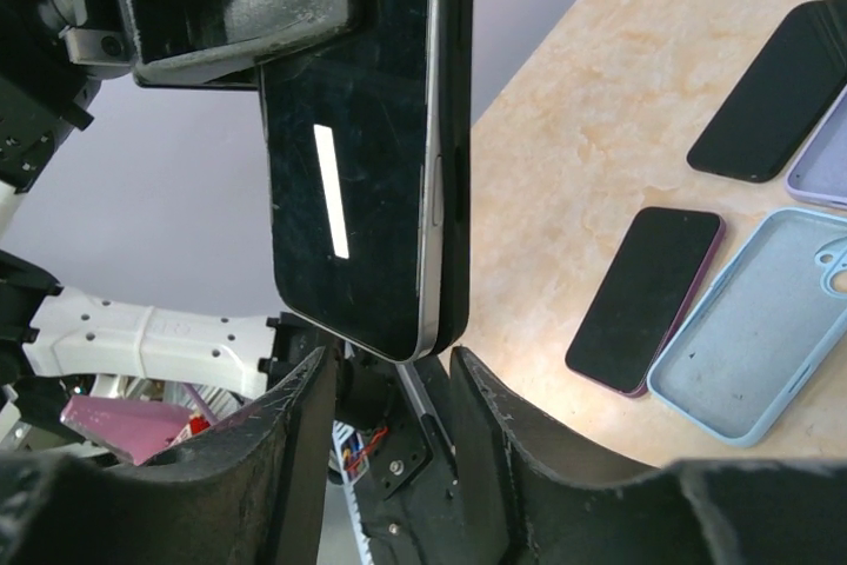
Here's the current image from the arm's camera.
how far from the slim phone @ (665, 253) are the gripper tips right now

~12.1 inches

